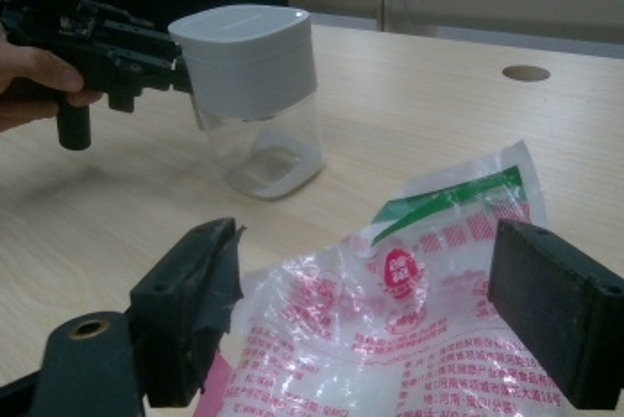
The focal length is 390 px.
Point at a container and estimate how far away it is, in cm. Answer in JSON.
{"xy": [245, 43], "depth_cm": 21.9}
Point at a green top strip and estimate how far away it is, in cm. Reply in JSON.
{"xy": [408, 210], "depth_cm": 22.0}
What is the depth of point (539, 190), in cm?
18.7
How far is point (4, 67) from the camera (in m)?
0.239
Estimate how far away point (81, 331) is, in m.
0.063
